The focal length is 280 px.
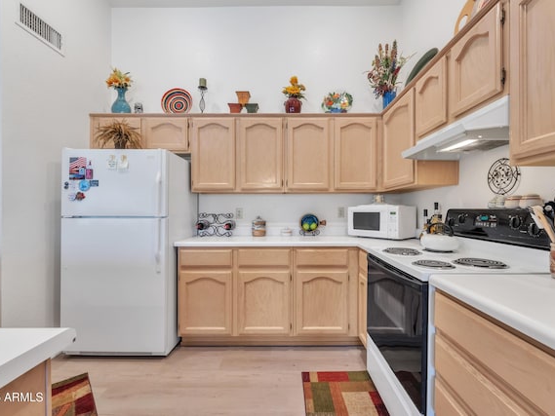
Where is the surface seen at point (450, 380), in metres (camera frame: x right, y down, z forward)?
(0.61, 0.61, 0.96)

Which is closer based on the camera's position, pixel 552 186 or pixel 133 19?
pixel 552 186

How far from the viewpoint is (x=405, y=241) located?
90.3 inches

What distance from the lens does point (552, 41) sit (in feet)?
2.83

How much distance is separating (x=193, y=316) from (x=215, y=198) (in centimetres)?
115

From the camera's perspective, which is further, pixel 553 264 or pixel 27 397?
pixel 553 264

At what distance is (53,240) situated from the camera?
2.24 meters

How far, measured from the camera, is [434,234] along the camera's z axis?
70.3 inches

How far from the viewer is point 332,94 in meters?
2.74

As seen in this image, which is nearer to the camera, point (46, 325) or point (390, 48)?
point (46, 325)

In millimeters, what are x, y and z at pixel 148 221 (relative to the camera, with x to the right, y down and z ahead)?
(-958, 102, 2121)

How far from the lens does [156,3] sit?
9.42 feet

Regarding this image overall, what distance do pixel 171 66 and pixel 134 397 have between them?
2894 mm

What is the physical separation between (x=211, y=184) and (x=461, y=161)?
201 centimetres

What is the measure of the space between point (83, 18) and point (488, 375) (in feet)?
12.0

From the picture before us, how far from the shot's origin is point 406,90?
2003 mm

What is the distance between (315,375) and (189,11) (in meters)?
3.53

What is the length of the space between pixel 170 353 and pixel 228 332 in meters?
0.48

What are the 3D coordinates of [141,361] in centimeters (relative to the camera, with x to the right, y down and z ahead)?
(-101, 115, 213)

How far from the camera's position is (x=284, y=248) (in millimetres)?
2308

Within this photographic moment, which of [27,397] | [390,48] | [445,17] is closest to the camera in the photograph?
[27,397]

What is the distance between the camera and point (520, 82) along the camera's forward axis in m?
0.99

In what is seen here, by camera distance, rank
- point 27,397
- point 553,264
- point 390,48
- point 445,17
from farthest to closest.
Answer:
point 390,48 > point 445,17 > point 553,264 > point 27,397
